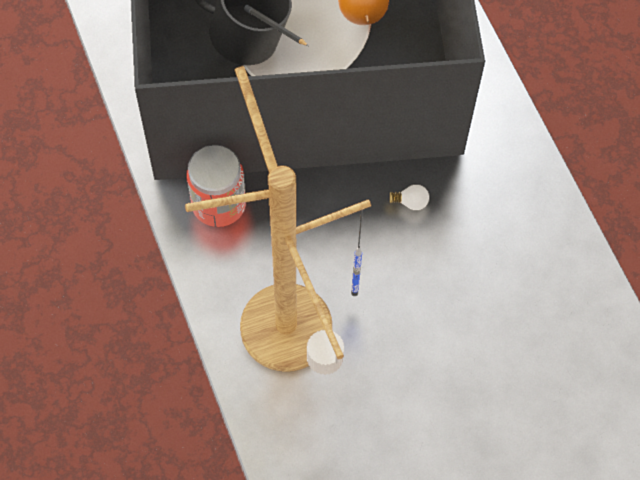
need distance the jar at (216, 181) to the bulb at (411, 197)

about 0.25 m

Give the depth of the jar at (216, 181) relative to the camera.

about 1.58 m

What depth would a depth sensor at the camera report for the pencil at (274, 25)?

about 1.62 m

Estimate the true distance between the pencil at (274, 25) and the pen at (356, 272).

about 0.33 m

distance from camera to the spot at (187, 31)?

about 1.78 m

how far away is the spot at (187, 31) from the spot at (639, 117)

about 1.17 m

